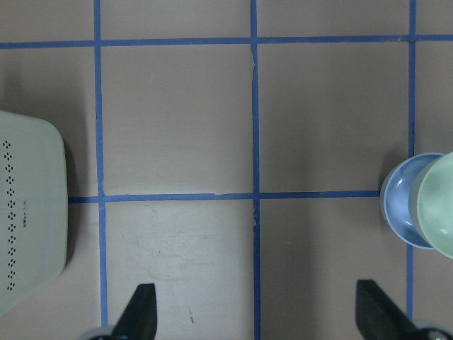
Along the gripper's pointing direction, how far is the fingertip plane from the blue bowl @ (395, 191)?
32.0 centimeters
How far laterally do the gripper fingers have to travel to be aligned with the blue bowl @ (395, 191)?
22.8 centimeters right
